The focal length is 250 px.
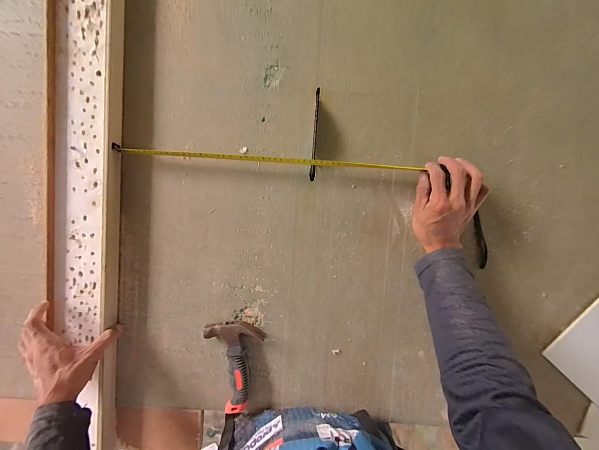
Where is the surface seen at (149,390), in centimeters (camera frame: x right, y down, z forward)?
(-28.2, 31.2, 47.5)

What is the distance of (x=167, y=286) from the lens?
46.8 cm

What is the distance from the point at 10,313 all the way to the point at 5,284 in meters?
0.059

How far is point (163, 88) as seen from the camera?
1.457ft

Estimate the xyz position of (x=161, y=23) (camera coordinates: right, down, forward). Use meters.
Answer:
(-0.235, -0.343, 0.430)

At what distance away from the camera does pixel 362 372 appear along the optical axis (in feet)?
1.536

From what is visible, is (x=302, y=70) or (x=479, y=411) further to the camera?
(x=302, y=70)

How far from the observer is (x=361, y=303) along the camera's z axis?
0.463m

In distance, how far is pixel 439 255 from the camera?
40.5cm

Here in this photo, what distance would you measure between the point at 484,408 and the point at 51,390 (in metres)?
0.588

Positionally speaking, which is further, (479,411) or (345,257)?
(345,257)

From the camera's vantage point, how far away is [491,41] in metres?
0.434

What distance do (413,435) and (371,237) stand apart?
1.351m

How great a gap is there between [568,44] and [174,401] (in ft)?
3.132

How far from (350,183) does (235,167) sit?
0.208m

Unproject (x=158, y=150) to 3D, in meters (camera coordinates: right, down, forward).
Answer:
(-0.244, -0.128, 0.436)

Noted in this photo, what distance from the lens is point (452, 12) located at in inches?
16.76

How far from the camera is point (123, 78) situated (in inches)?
17.26

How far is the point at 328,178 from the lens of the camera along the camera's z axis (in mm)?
452

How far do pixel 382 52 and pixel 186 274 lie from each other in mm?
528

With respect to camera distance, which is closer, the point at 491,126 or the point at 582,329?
the point at 491,126

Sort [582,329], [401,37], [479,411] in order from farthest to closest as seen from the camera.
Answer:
1. [582,329]
2. [401,37]
3. [479,411]

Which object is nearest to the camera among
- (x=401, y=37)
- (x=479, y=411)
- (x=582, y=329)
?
(x=479, y=411)
